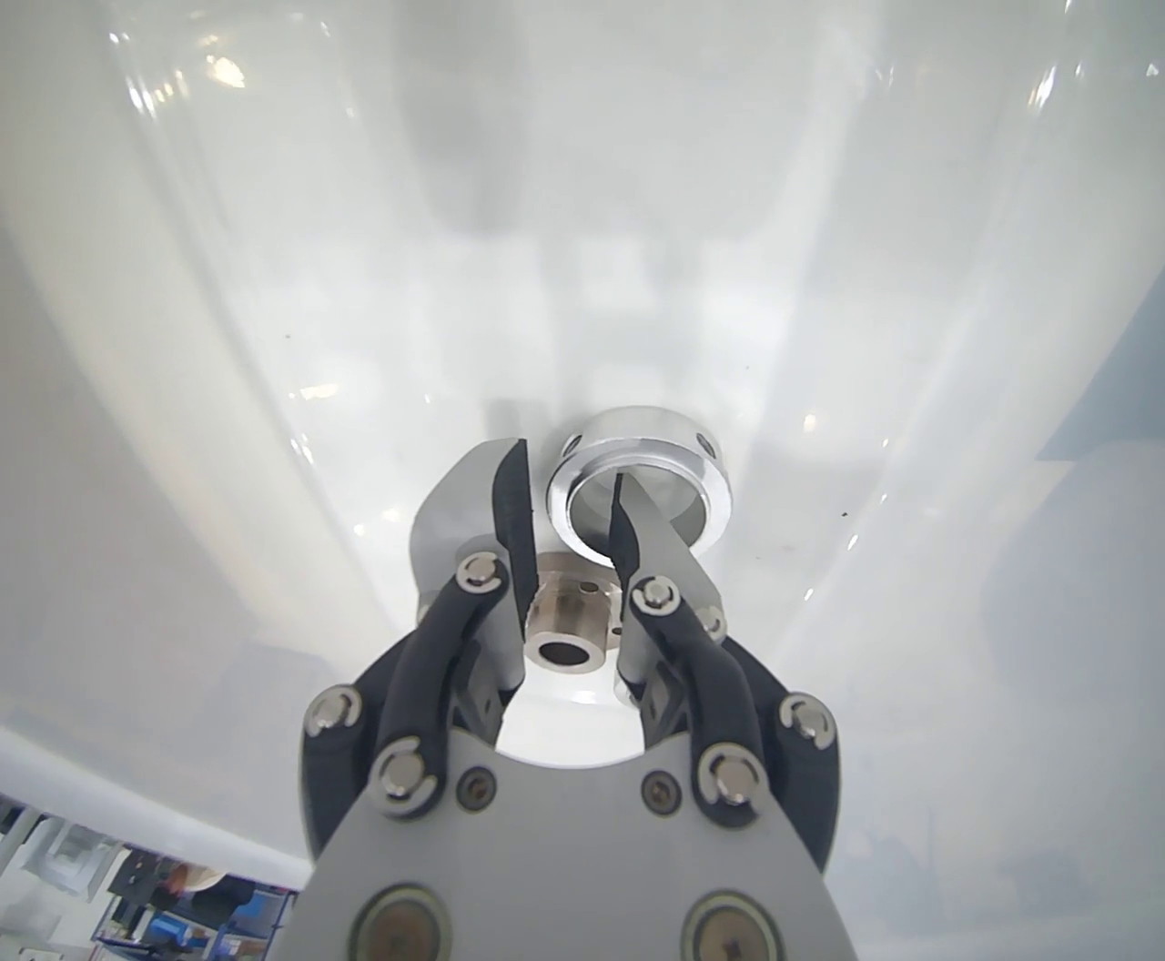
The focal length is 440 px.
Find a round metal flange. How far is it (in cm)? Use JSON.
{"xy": [673, 455], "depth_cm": 11.0}
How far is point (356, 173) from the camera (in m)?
0.086
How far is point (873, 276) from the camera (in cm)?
8.5
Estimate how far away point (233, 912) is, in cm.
313.0
